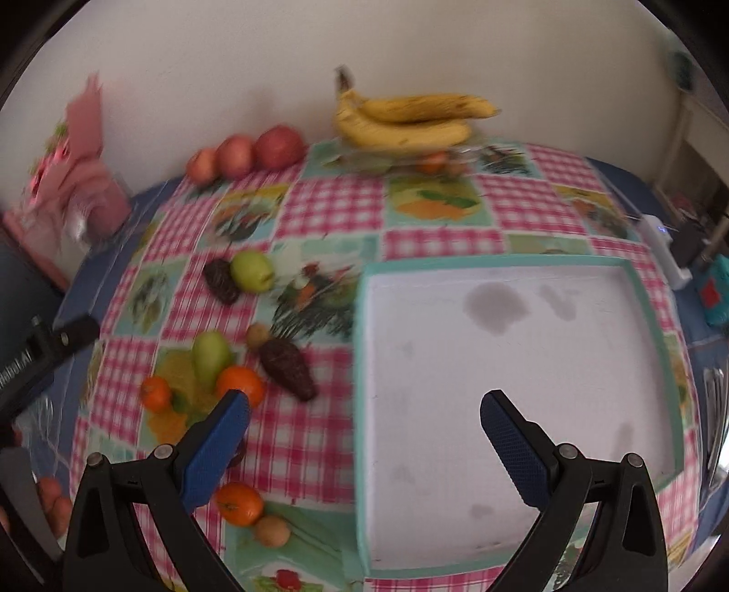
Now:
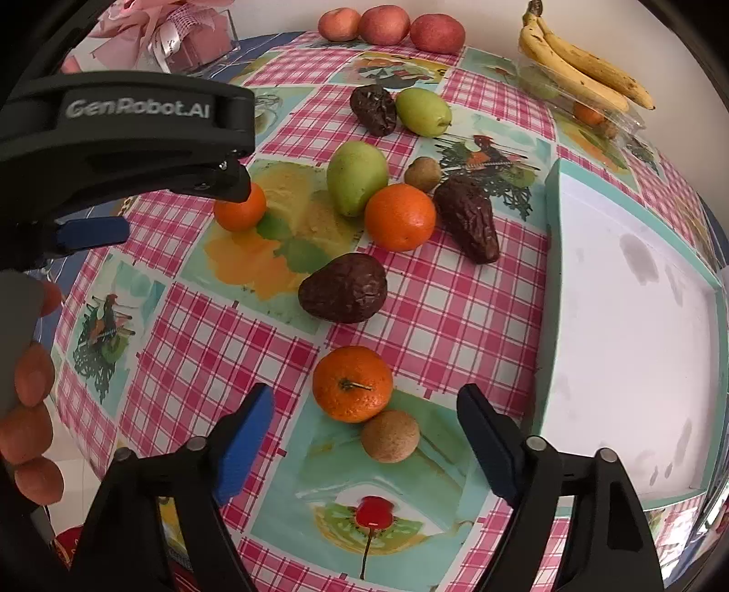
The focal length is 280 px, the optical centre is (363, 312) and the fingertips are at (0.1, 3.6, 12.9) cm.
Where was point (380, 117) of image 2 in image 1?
[223, 291]
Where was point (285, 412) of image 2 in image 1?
[218, 523]
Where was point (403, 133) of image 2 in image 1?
[247, 294]
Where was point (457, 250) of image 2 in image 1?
[291, 394]
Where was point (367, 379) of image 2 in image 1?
[238, 503]
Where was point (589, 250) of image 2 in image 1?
[420, 338]
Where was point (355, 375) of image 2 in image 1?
[232, 501]
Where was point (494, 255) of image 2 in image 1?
[312, 394]
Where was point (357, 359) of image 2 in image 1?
[231, 491]
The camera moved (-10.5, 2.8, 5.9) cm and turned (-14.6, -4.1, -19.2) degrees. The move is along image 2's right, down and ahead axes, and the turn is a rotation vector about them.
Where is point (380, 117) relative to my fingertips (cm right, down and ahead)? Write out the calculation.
Match in image 1: (223, 291)
Lens distortion: too large to triangulate
Estimated depth ≈ 17.5 cm
Right of the camera ≈ 1.3 cm
Down from the camera ≈ -14.9 cm
Offset = (right, down, depth) - fingertips = (1.3, -14.9, 17.5) - (0.1, 3.6, 12.9) = (1.2, -18.5, 4.6) cm
Between the fingers? no
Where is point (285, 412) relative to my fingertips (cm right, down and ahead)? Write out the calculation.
Match in image 1: (218, 523)
Lens distortion: too large to triangulate
Estimated depth ≈ 13.5 cm
Right of the camera ≈ -4.0 cm
Down from the camera ≈ 5.2 cm
Offset = (right, down, depth) - fingertips = (-4.0, 5.2, 13.5) - (0.1, 3.6, 12.9) = (-4.1, 1.6, 0.6) cm
Between the fingers? maybe
